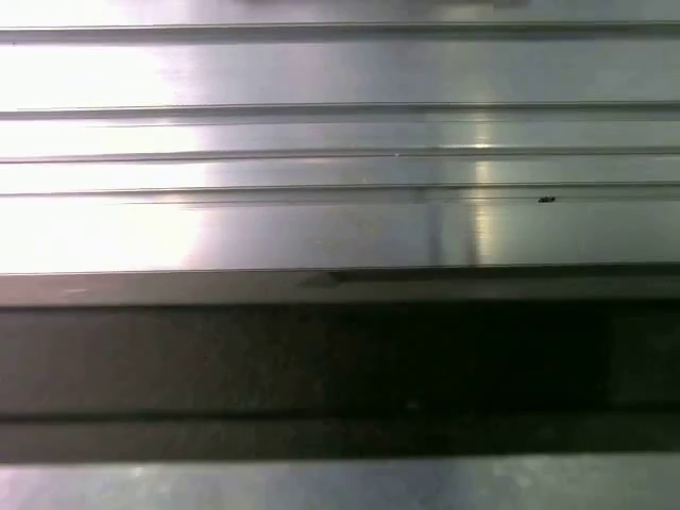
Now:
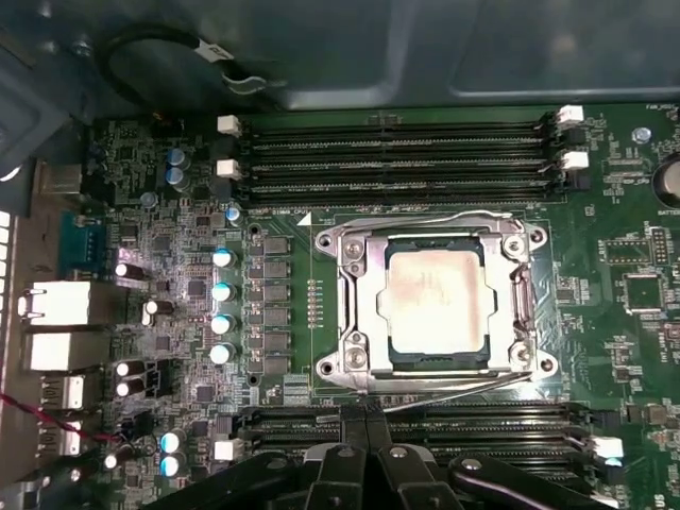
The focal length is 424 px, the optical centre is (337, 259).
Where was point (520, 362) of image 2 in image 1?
out of view
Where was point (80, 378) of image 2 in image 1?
out of view
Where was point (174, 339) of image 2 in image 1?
out of view
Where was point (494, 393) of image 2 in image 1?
out of view
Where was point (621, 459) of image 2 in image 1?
out of view
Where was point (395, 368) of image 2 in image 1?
out of view
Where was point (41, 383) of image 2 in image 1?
out of view
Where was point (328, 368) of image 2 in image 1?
out of view
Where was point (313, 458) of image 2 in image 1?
out of view
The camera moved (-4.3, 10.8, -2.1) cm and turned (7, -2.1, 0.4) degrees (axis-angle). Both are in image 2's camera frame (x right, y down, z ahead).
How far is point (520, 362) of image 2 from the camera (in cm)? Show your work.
Same point in image 1: out of view, so can't triangulate
Depth ≈ 17.5 cm
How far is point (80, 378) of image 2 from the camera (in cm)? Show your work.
Same point in image 1: out of view, so can't triangulate
Depth ≈ 17.0 cm
